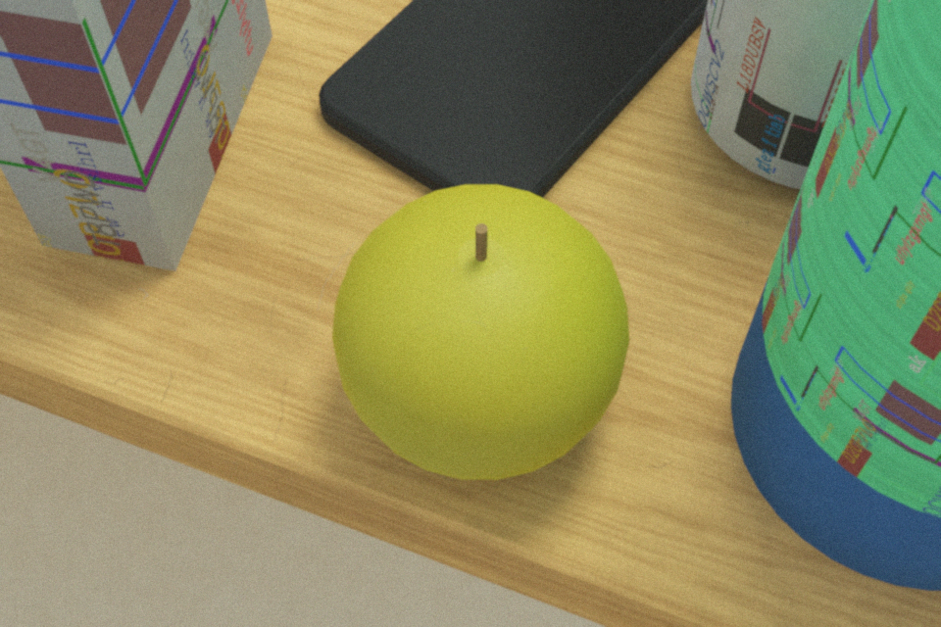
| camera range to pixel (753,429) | 0.287 m |
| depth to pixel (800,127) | 0.314 m |
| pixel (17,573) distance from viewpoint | 1.063 m |
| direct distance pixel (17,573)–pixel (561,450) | 0.914 m |
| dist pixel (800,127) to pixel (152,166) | 0.162 m |
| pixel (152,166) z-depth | 0.298 m |
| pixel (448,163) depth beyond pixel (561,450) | 0.066 m |
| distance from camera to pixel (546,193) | 0.338 m |
